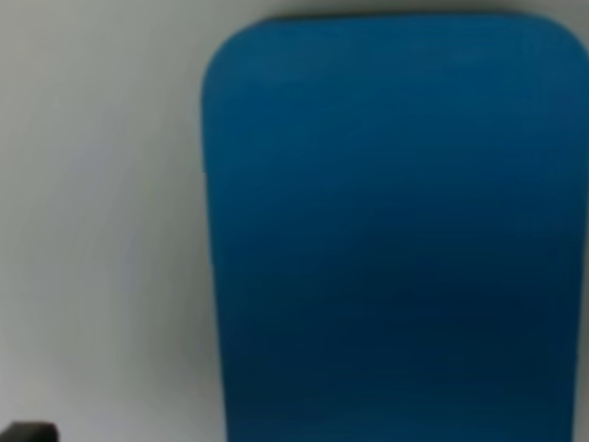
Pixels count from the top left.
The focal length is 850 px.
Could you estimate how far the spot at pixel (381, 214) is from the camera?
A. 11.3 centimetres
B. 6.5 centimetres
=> A
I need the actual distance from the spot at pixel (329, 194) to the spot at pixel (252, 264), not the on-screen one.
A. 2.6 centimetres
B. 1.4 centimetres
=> B
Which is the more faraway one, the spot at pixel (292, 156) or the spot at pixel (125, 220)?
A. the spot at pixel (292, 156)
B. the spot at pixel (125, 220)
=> B
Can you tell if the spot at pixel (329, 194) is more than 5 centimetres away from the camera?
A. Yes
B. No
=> A
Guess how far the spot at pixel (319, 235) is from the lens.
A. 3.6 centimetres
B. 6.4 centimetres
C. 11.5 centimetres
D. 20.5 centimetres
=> C
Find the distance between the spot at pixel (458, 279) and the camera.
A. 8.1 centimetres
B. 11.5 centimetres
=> B
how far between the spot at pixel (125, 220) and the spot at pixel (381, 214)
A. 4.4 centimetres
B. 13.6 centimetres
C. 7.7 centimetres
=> A
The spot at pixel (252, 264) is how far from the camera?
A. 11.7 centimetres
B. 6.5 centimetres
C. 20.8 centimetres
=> A
